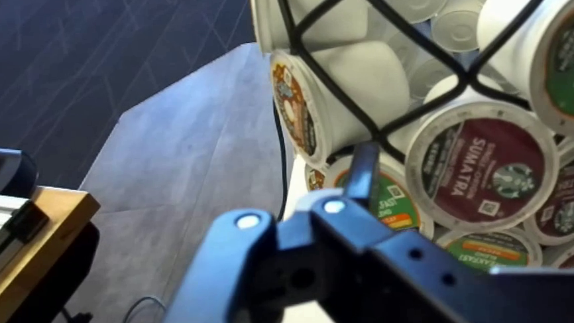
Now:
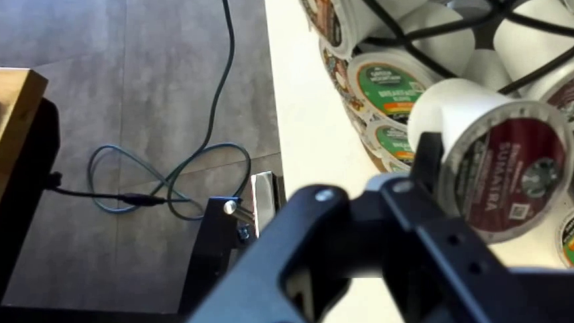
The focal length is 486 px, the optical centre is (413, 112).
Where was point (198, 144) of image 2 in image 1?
hidden
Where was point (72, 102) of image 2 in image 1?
[134, 249]
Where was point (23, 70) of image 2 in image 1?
[82, 194]
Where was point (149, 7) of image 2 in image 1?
[228, 168]
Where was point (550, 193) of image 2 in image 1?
moved
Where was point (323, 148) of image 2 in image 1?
hidden
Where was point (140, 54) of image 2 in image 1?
[208, 210]
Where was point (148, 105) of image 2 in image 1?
hidden
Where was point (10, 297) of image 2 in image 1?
out of view
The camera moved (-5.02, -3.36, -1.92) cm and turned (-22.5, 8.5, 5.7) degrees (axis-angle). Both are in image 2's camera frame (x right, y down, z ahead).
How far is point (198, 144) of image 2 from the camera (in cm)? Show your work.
In image 1: hidden, so can't triangulate
Estimated depth ~ 135.2 cm
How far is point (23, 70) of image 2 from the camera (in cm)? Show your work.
In image 1: (82, 194)
Lens distortion: small
Corrected for the turn = (82, 194) rotated by (22.5, -8.5, -5.7) degrees = (-34, 40)
Disparity in x = -34 - 23 = -57 px
Pixels from centre = -34 - 413 = -447 px
Depth = (focal length * move right - pixels from centre * move ahead) / disparity = (486 * (-5.02) - (-447) * (-1.92)) / (-57) = (-2439.72 - 858.24) / (-57) = -3297.96 / (-57) = 57.9 cm
